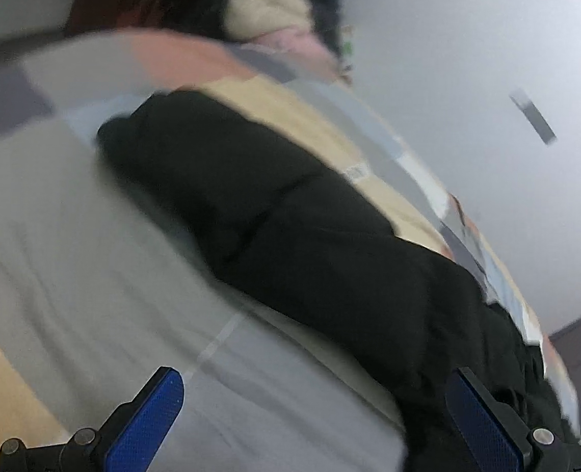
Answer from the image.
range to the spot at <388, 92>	64.9 in
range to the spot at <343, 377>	9.3 in
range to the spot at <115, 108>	10.4 in
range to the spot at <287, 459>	6.8 in
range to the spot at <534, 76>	47.2 in
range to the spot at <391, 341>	8.7 in
